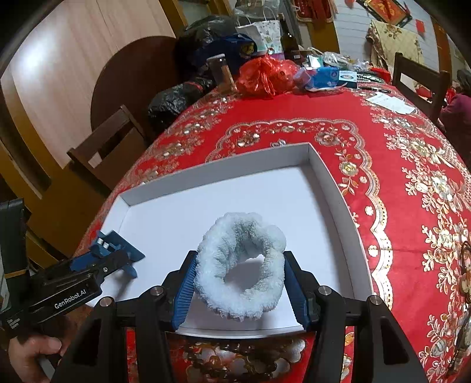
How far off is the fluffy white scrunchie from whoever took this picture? about 13.2 centimetres
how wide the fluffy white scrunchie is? about 5.5 centimetres
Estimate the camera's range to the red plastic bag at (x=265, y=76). about 45.0 centimetres
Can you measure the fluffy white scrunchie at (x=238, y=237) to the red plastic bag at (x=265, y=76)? about 54.4 centimetres
